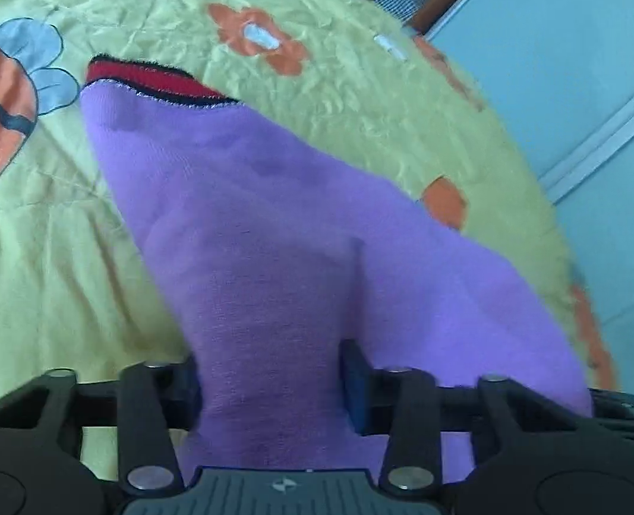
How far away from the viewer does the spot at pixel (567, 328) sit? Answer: 0.392 m
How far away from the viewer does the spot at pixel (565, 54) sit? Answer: 0.881 m
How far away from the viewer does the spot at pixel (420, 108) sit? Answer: 0.453 m
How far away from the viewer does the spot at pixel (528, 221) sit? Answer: 0.480 m
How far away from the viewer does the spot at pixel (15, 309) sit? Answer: 0.119 m
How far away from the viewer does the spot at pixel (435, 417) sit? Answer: 0.080 m
